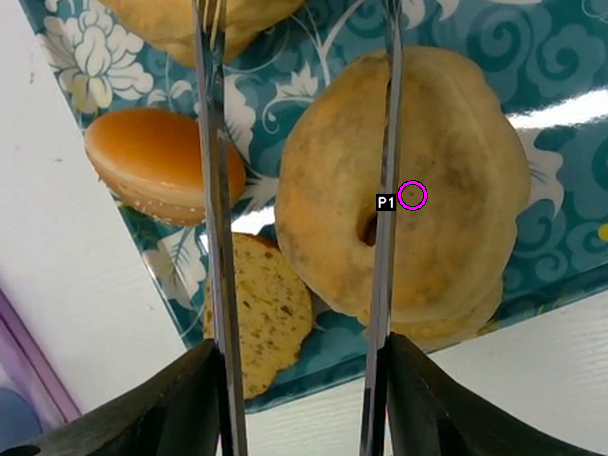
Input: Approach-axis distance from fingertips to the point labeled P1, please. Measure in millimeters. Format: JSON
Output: {"value_mm": 67}
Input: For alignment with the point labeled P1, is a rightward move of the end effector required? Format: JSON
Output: {"value": true}
